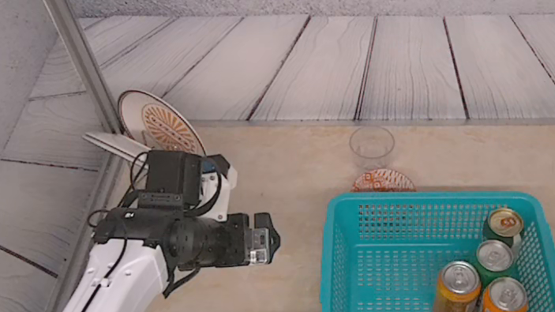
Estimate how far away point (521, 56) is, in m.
1.144
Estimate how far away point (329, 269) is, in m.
0.898
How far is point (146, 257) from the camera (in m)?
0.558
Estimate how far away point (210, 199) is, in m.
0.729
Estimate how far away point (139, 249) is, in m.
0.562
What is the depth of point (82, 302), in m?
0.505
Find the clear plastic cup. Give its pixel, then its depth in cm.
(371, 146), 115.3 cm
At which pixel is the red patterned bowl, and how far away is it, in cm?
(376, 180), 109.1 cm
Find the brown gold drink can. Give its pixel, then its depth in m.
(504, 223), 0.934 m
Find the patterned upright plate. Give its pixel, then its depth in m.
(145, 118), 1.059 m
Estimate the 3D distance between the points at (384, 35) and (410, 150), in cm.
23.7
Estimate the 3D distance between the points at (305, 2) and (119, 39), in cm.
36.1
